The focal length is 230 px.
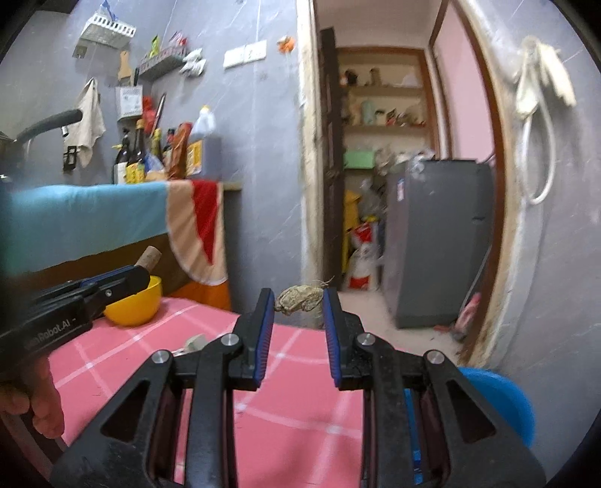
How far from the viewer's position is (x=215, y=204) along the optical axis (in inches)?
23.02

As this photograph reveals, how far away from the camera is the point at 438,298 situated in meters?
0.958

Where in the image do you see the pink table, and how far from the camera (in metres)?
(293, 375), 0.246 metres

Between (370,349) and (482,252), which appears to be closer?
(370,349)

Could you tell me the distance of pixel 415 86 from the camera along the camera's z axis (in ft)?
4.747

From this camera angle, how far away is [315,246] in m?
0.721

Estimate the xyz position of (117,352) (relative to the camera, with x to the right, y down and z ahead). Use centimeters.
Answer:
(-26.4, 16.7, 23.1)

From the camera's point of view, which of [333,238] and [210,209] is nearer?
[210,209]

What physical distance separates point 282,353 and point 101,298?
252mm

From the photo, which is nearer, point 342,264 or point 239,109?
point 239,109

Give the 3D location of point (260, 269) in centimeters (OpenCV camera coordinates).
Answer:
(-12.1, 10.2, 77.1)

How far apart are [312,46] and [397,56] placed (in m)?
1.530

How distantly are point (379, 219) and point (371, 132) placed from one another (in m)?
0.782

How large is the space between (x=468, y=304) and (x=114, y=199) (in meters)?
1.350

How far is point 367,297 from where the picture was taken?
144.8 cm

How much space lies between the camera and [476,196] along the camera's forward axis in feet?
2.689

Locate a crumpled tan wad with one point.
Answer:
(299,299)

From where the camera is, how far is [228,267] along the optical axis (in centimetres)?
80.6

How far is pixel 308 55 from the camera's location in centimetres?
58.5
